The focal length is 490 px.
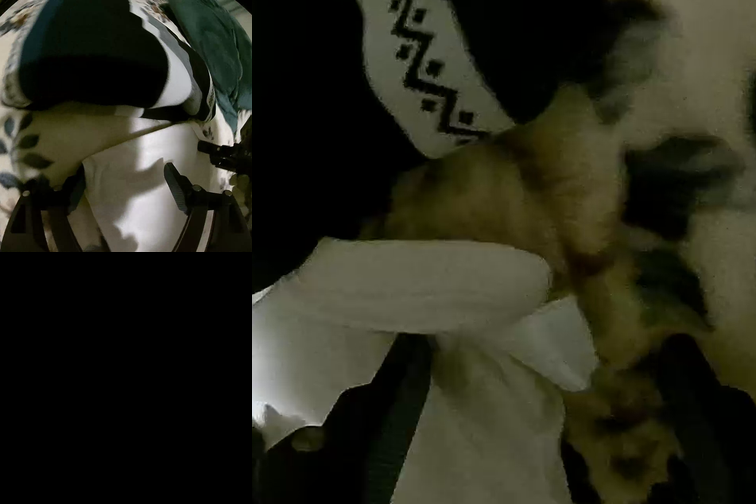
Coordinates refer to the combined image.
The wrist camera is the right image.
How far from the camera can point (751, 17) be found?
89mm

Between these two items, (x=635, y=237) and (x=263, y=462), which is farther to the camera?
(x=635, y=237)

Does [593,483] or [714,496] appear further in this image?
[593,483]

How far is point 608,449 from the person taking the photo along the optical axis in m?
0.121

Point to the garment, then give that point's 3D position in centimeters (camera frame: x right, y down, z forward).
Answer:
(468,290), at (-0.8, 0.9, 11.5)

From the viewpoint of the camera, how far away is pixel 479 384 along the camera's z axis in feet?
0.410

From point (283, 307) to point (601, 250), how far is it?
0.094 metres

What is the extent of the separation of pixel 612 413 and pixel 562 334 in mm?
27

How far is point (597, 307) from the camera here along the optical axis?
0.118 metres

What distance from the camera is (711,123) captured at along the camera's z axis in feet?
0.322

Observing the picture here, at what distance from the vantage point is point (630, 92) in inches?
4.18

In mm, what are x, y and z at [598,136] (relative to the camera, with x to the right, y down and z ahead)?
(22, -27, 112)

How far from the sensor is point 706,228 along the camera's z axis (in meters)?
0.103

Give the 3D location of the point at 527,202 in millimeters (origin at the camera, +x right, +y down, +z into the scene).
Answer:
(6, -12, 122)

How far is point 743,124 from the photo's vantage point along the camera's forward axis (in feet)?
0.310

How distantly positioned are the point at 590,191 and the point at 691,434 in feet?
0.198

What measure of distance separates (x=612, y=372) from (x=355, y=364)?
7.0 cm
